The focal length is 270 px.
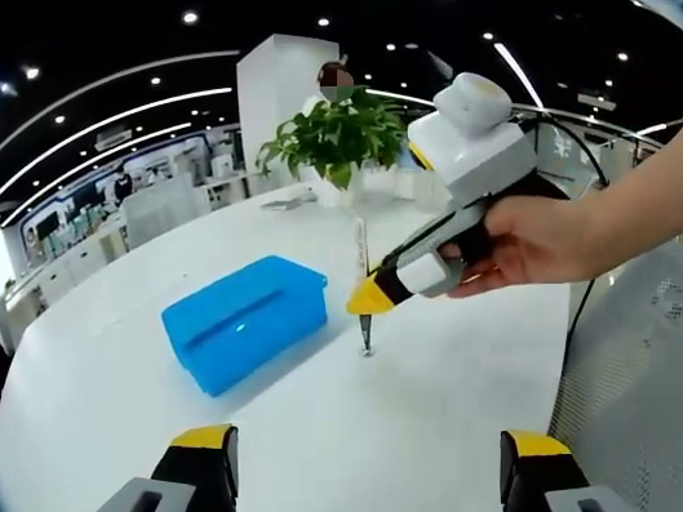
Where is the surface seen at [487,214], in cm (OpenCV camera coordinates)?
(9.0, -2.9, 15.3)

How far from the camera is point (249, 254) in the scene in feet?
1.702

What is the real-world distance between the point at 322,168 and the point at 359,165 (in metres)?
0.095

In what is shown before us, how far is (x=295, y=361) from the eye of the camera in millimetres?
248

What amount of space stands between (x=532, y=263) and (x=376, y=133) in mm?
563

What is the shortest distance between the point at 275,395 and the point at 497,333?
0.230 meters

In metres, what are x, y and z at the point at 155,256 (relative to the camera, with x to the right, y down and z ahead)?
(-0.529, -0.022, 0.644)

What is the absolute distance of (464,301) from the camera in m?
0.303

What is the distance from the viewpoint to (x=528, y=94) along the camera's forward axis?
3.731m

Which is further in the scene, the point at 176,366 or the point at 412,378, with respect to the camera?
the point at 176,366

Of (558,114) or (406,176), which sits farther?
(558,114)

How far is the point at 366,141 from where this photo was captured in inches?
25.07

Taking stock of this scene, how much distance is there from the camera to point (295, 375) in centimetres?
23.1

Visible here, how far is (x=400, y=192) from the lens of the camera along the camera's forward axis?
0.791 metres

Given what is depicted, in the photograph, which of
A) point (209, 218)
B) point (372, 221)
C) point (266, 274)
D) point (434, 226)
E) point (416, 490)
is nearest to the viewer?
point (416, 490)

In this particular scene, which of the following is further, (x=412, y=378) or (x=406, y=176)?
(x=406, y=176)

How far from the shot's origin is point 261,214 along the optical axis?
2.612ft

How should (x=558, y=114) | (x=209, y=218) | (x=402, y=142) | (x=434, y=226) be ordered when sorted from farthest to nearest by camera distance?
(x=558, y=114) → (x=209, y=218) → (x=402, y=142) → (x=434, y=226)

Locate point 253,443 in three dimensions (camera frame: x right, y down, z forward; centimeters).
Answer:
(-7.4, 14.2, 16.8)

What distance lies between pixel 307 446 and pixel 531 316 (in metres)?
0.276

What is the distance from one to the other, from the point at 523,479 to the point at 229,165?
3319 millimetres

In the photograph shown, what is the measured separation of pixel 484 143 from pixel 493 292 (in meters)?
0.239

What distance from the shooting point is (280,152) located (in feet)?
2.208
